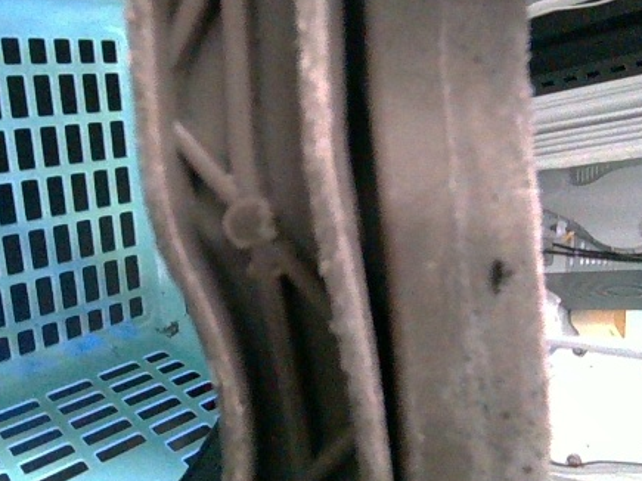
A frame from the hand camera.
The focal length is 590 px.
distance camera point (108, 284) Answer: I'd say 33.6 centimeters.
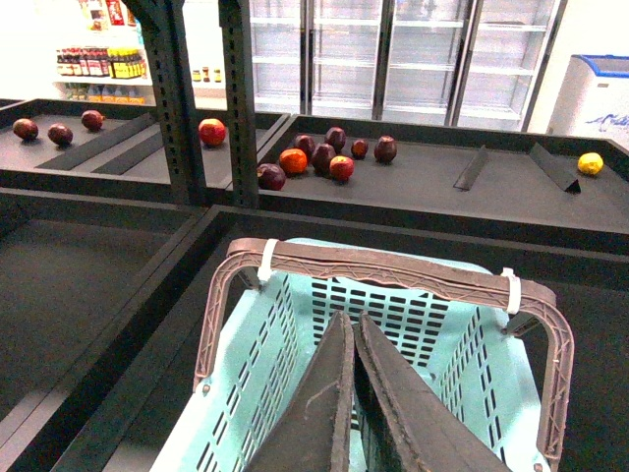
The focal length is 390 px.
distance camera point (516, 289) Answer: I'd say 28.8 centimeters.
